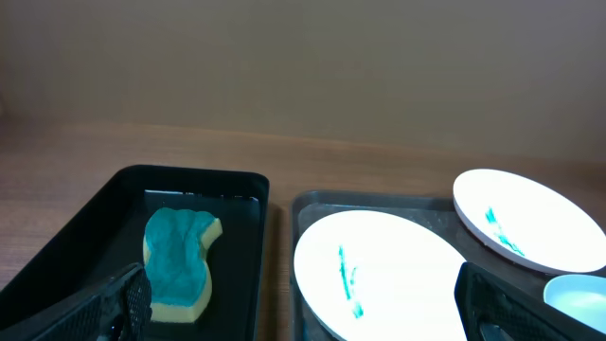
> Would cropping away the left half of this picture keep the sponge in view?
no
> Which half of the photo could be discarded by mistake without losing the sponge, left or right?
right
